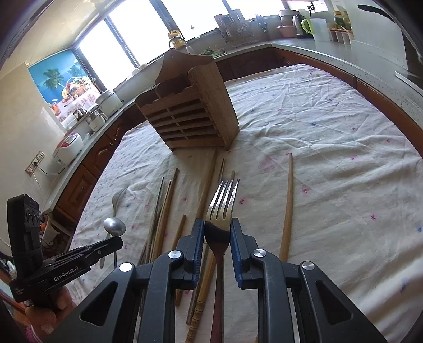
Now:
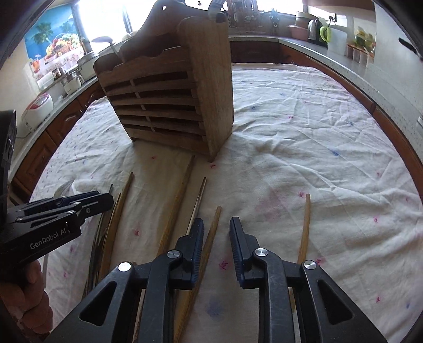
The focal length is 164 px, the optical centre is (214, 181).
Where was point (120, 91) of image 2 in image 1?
[160, 116]
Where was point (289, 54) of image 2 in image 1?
[283, 55]
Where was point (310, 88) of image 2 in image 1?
[297, 83]
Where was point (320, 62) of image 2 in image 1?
[307, 56]
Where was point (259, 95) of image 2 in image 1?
[256, 100]
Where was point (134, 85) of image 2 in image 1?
[170, 111]
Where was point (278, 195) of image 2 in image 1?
[271, 157]
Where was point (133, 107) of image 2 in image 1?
[170, 125]
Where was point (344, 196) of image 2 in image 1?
[319, 147]
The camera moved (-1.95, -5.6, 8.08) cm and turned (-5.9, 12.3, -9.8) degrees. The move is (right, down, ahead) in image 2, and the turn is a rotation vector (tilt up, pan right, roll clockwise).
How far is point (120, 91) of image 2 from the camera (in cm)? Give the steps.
In image 1: (160, 116)
Lens distortion: too large to triangulate
Depth ≈ 13.7 cm
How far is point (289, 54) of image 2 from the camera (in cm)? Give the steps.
In image 1: (283, 55)
Lens distortion: too large to triangulate
Depth ≈ 62.5 cm
